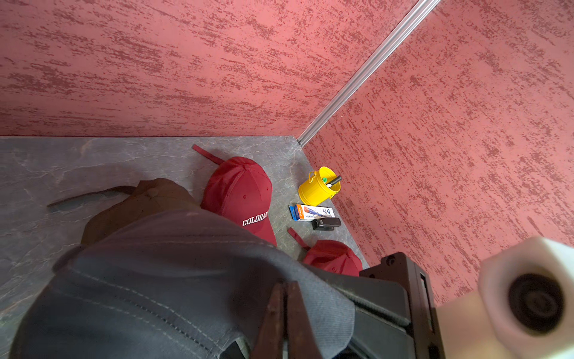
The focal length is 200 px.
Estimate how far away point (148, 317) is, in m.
0.121
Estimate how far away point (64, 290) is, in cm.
11.6
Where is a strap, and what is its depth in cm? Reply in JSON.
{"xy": [196, 147], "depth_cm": 56.1}
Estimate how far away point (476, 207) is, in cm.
57.2
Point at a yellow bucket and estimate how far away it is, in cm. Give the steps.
Location: (315, 192)
Edges: (299, 196), (336, 177)
Apparent size = sqrt((336 - 299)**2 + (196 - 177)**2) = 42 px
Real size ~ 14.3 cm
Distance from the camera = focal length * real size / apparent size = 200 * 14.3 / 42 = 68.1 cm
